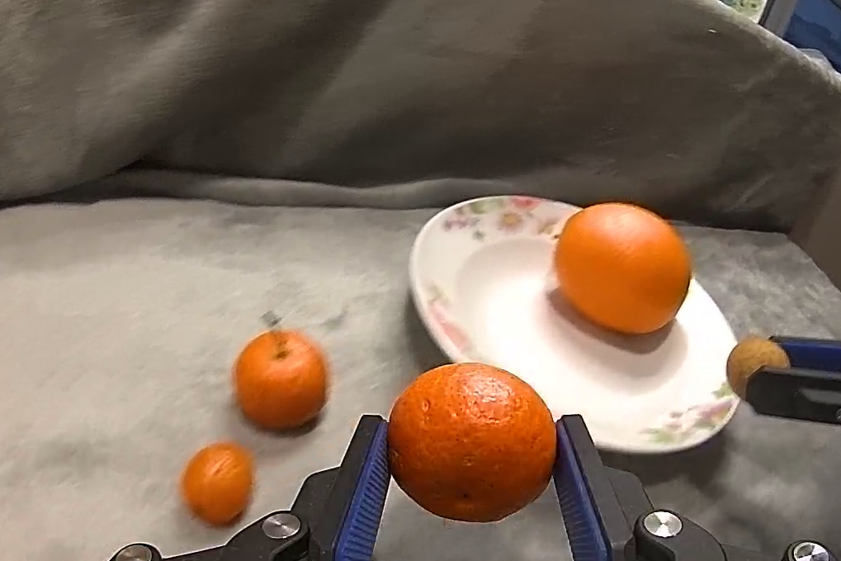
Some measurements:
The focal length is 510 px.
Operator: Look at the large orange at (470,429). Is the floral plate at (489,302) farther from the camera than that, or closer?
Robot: farther
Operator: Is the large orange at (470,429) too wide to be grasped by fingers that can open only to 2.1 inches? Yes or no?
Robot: no
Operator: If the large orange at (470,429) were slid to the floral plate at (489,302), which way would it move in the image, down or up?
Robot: up
